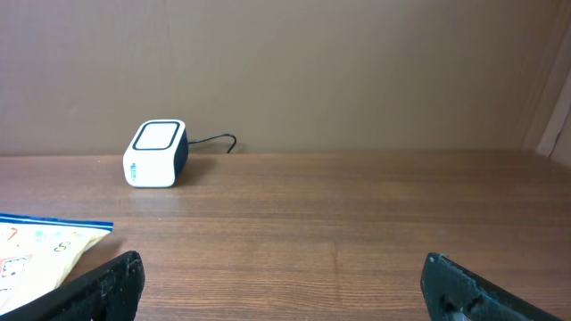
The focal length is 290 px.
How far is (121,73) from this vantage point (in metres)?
0.580

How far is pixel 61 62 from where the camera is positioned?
0.573 m

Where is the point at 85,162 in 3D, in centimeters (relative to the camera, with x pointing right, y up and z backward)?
(-41.6, -0.7, -60.4)

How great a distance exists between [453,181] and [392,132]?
6.42 inches

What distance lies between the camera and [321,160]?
588 mm

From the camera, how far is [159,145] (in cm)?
50.5

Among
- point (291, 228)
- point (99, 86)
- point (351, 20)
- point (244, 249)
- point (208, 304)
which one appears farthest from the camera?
point (99, 86)

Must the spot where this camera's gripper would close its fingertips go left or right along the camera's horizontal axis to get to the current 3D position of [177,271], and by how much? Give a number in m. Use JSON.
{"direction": "left", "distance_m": 0.120}

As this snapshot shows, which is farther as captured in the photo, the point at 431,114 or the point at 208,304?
the point at 431,114

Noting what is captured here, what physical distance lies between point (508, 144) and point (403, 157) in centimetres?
24.4

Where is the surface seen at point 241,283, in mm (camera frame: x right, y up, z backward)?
(-45, -135, -314)

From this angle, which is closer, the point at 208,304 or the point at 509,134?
the point at 208,304

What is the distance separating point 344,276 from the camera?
12.56 inches

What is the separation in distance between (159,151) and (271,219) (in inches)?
9.23

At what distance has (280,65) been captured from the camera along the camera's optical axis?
56.7 centimetres

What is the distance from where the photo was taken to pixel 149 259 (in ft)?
1.142

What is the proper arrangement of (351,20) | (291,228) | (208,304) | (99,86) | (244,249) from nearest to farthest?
(208,304) → (244,249) → (291,228) → (351,20) → (99,86)

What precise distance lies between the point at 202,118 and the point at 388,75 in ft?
1.277

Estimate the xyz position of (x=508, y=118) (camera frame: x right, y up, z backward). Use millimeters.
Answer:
(471, 86, -597)

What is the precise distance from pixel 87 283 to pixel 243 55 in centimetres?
54.3

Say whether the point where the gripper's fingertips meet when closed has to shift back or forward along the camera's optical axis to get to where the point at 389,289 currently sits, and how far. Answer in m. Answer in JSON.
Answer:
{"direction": "forward", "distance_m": 0.207}

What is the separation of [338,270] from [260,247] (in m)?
0.100

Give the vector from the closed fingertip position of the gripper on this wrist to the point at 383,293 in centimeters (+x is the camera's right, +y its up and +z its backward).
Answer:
(10.4, -10.4, -20.3)

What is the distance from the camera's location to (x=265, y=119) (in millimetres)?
613

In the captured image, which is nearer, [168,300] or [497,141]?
[168,300]

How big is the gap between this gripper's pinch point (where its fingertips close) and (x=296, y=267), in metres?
0.255

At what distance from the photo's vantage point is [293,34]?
21.34 inches
